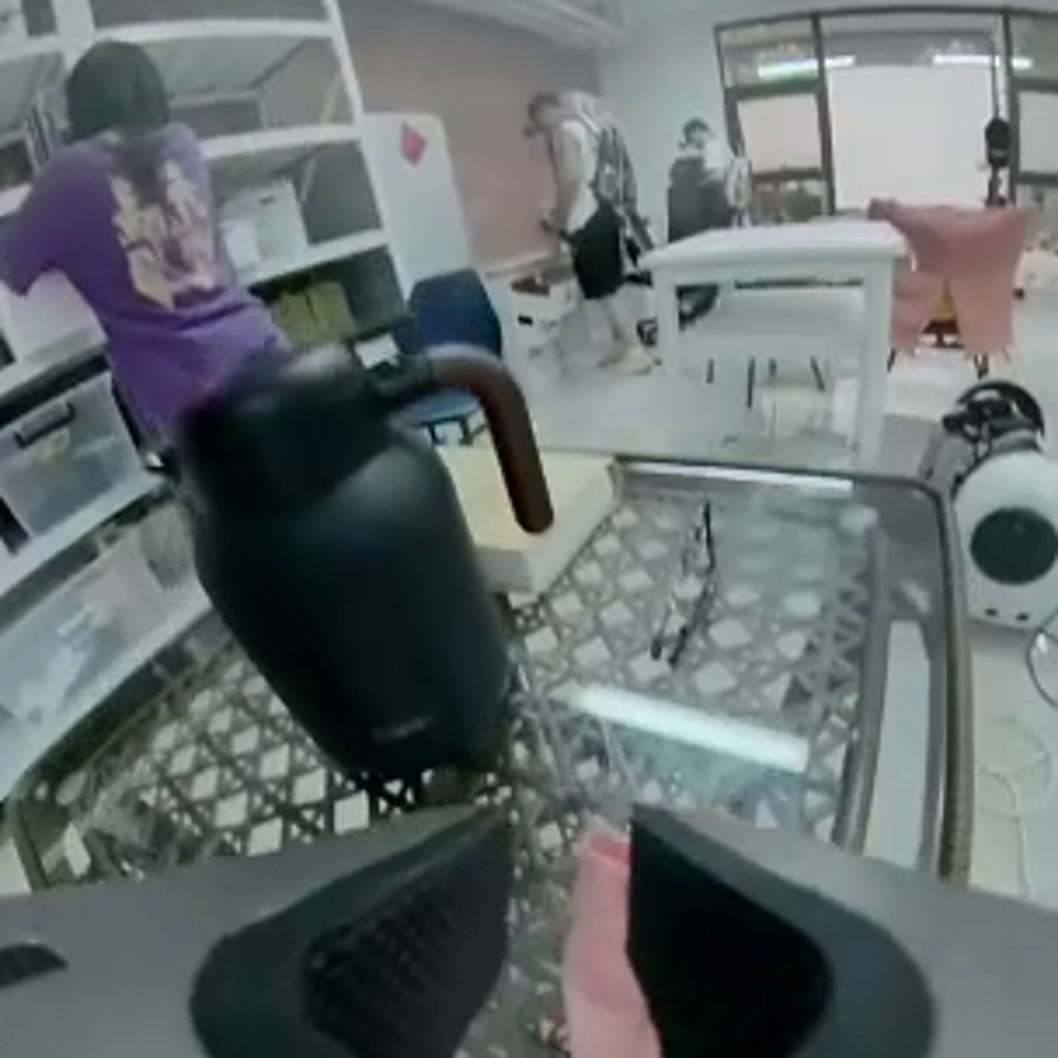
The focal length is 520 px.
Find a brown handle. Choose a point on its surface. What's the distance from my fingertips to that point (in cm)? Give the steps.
Where the fingertips would meet: pixel (539, 797), depth ≈ 10.7 cm
Brown handle: pixel (461, 367), depth ≈ 23.4 cm
Forward = object depth - fingertip depth = 23.4 - 10.7 = 12.7 cm
Right of the fingertips ≈ -4.5 cm
Down from the fingertips ≈ -13.9 cm
Total distance = √(forward² + right² + down²) = √(12.7² + (-4.5)² + (-13.9)²) = 19.4 cm
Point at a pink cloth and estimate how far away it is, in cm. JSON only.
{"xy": [962, 262], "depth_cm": 149.4}
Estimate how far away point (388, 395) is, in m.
0.223
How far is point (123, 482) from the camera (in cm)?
120.8
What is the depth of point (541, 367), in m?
3.103
